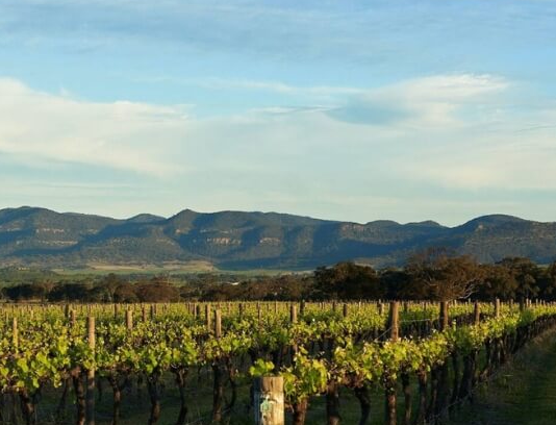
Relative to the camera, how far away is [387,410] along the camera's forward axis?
14136mm

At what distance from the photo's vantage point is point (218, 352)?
18.3 meters

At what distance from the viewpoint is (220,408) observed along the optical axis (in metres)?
21.9

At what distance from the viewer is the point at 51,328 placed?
27.6 metres

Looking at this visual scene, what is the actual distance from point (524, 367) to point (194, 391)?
11238 millimetres

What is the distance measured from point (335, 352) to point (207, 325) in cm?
1377

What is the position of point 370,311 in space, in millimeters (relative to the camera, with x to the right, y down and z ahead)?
(3348, 3668, 36929)

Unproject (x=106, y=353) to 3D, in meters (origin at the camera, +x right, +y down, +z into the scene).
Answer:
(-2.67, 2.20, 15.48)

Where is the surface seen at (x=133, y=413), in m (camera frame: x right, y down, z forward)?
(-3.29, 4.58, 22.62)

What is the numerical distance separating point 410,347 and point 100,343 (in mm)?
5605

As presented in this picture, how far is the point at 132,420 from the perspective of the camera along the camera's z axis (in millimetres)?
21032

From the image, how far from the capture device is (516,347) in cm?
3714

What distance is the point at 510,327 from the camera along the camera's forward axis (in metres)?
32.4

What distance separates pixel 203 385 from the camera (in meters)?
29.9

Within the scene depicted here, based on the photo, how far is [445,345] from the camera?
1816 cm
